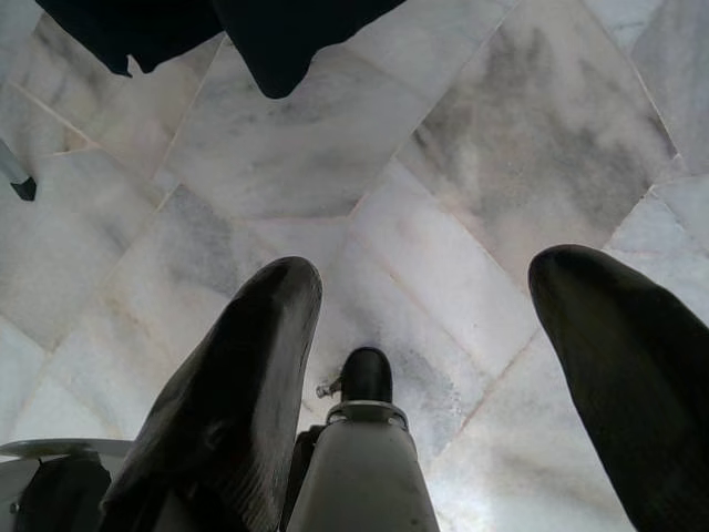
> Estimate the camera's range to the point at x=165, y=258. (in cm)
The depth of the point at x=165, y=258 is 67.2 centimeters.
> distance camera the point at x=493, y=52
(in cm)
The image puts the point at x=493, y=52 at a depth of 65.8 centimeters.
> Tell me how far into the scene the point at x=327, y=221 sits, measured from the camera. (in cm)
In this image, the depth of the point at x=327, y=221 is roughly 65.6 centimeters.
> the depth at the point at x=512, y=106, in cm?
The camera is separated from the point at x=512, y=106 by 65.0 centimeters.
